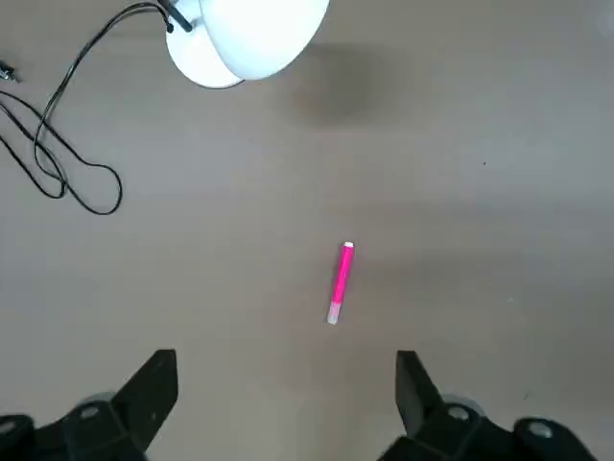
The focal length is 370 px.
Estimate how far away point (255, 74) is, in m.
0.301
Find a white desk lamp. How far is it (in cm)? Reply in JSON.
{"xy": [240, 40], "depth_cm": 28.2}
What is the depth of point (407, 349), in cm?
60.8
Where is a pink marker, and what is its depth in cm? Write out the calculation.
Pixel: (348, 247)
Endpoints: (332, 324), (349, 242)
Size in the image = √((349 - 332)² + (324 - 242)²) = 84 px
Actual size ≈ 13.4 cm
Depth = focal length × actual size / size in the image = 370 × 13.4 / 84 = 59.0 cm
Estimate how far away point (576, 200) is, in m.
0.579
